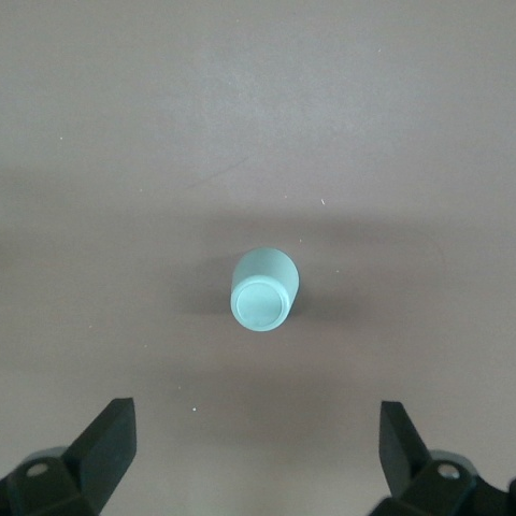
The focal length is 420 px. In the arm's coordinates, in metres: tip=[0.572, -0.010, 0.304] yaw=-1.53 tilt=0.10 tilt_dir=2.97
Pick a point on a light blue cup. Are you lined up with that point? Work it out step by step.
Light blue cup: pixel (267, 274)
Spot straight below the gripper: (281, 261)
Gap right in the image ≈ -0.013 m
Gap up in the image ≈ -0.003 m
Image right, in the arm's axes = (cos(yaw), sin(yaw)) = (cos(-1.53), sin(-1.53)) = (0.041, -0.999)
Image up, in the arm's axes = (-sin(yaw), cos(yaw)) = (0.999, 0.041)
Move = gap right × image right + gap up × image up = -0.013 × (0.041, -0.999) + (-0.003) × (0.999, 0.041) = (-0.004, 0.013) m
Target = tip + move = (0.572, -0.010) + (-0.004, 0.013) = (0.568, 0.003) m
Distance to move = √((-0.004)² + 0.013²) = 0.014 m
Lined up (within 0.02 m)? 0.014 < 0.02, so yes
